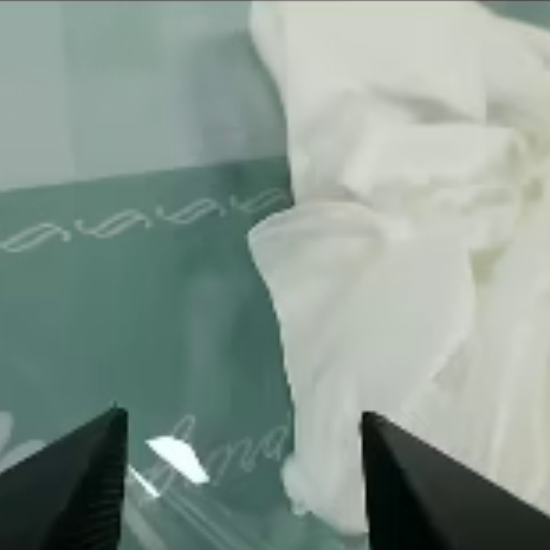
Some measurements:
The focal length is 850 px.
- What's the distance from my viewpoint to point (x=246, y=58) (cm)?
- Roughly 35.2 centimeters.
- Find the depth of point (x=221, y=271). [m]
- About 0.363 meters from the camera.
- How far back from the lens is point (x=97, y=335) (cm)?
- I'd say 33.2 centimeters.
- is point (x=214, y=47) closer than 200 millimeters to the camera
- No
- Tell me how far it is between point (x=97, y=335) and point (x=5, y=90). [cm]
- Around 9.8 centimeters.
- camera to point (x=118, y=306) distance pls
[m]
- 0.336 meters.
